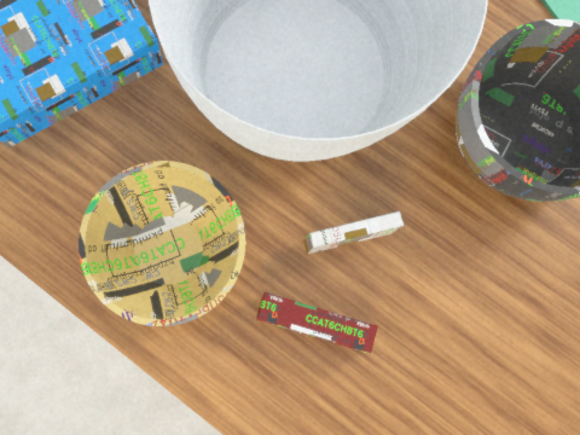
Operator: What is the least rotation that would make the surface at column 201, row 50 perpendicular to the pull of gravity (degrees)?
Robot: approximately 72 deg
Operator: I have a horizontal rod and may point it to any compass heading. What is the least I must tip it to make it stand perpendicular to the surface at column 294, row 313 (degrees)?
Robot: approximately 90 deg
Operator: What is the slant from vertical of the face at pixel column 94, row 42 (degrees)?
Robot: approximately 90 deg
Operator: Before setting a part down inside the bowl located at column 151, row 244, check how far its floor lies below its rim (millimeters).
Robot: approximately 46 millimetres
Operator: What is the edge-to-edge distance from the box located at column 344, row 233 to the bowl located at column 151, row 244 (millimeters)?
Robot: approximately 48 millimetres
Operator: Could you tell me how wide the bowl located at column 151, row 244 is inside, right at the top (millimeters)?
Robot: approximately 107 millimetres
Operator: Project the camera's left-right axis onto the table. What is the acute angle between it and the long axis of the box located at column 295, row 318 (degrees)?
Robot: approximately 16 deg
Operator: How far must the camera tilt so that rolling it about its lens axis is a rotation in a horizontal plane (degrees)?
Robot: approximately 12 deg
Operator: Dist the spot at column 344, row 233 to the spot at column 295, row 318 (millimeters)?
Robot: approximately 70 millimetres
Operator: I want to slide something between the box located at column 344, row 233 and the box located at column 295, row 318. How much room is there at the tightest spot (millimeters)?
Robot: approximately 39 millimetres
